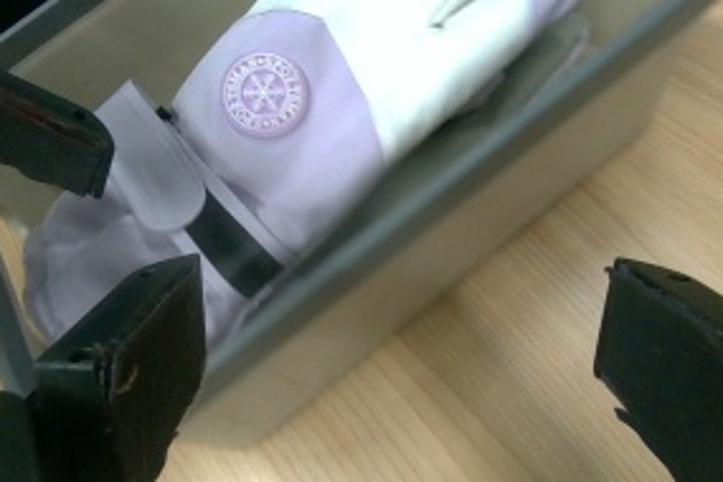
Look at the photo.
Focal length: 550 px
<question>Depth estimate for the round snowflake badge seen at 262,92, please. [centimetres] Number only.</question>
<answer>18.9</answer>
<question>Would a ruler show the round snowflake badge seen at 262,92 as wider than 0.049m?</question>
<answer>nope</answer>
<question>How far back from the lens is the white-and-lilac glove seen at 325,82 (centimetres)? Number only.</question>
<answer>19.0</answer>
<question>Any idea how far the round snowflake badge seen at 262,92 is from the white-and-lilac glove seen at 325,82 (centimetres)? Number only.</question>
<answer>2.2</answer>
